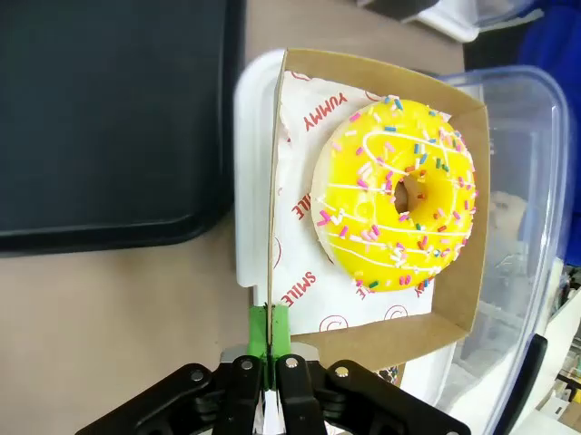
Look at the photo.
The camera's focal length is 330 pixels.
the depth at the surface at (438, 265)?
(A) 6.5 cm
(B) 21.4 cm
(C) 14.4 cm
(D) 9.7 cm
C
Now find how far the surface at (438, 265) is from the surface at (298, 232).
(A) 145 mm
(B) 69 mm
B
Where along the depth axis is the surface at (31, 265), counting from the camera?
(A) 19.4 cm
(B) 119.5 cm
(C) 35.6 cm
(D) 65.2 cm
A
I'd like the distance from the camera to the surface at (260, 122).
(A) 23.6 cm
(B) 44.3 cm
A
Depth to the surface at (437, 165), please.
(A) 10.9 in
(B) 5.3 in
B
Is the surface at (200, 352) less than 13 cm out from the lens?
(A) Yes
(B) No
B
